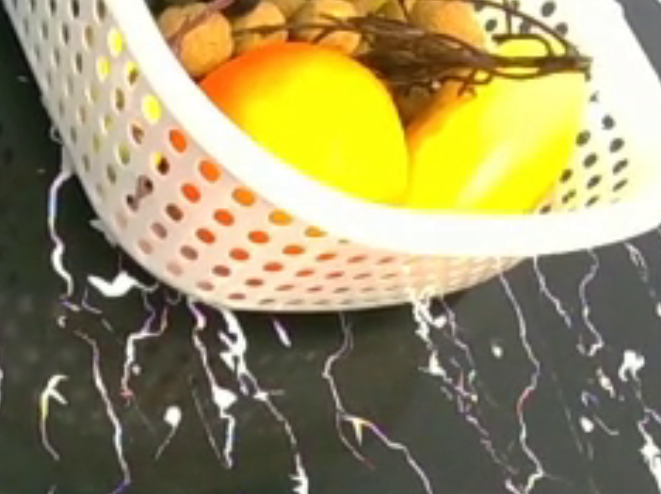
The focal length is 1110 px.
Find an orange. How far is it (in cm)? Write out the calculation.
Position in the image: (312, 105)
Edge pixels: (243, 57), (408, 172)
Apparent size = sqrt((408 - 243)^2 + (172 - 57)^2) = 201 px
Real size: about 6.2 cm
Distance = focal length * real size / apparent size = 1110 * 6.2 / 201 = 34.2 cm
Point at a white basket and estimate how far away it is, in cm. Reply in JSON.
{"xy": [213, 213], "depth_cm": 31.2}
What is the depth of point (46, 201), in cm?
35.6
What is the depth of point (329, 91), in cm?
33.1
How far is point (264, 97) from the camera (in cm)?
32.7
